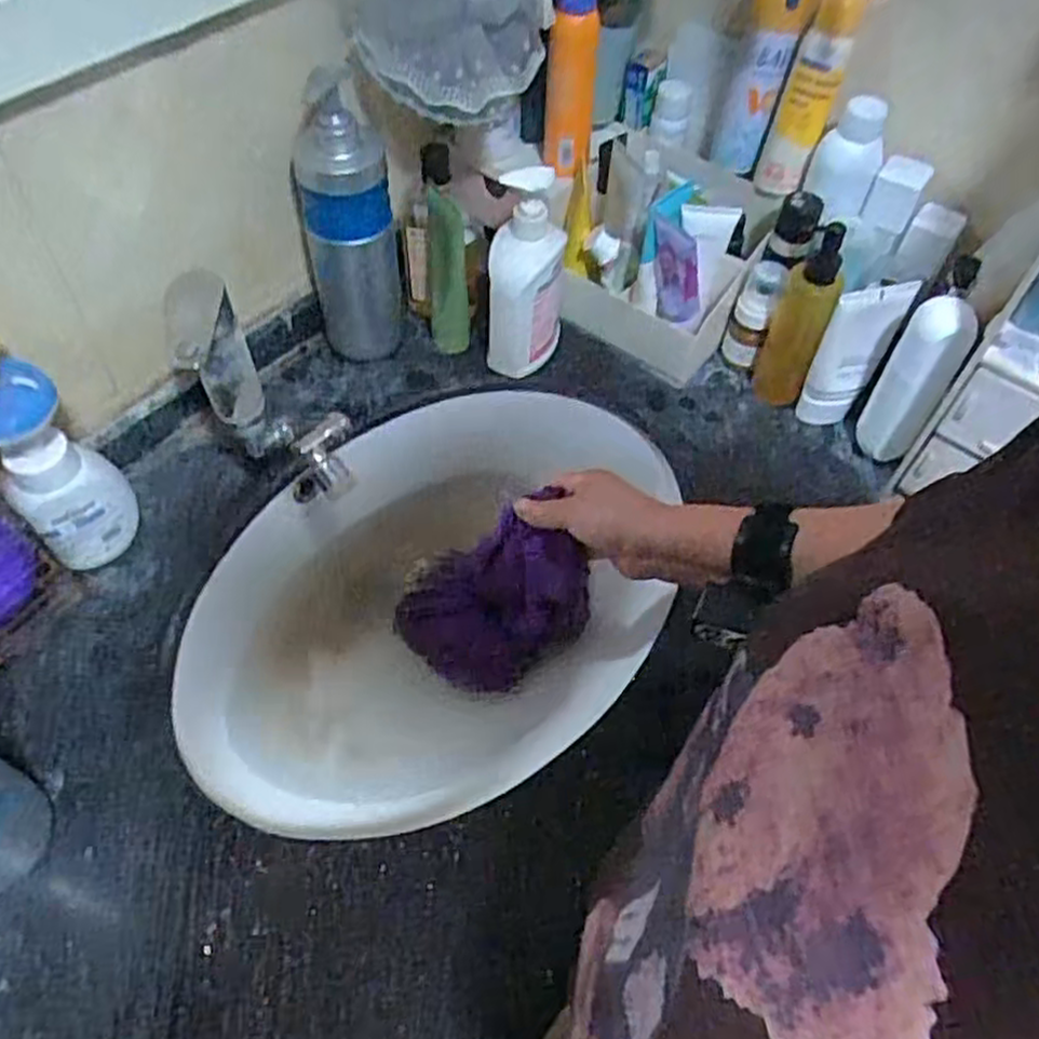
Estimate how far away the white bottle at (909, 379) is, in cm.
70.6
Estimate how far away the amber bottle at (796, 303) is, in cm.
74.9
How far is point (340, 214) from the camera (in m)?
0.706
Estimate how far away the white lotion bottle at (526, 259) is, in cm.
76.2
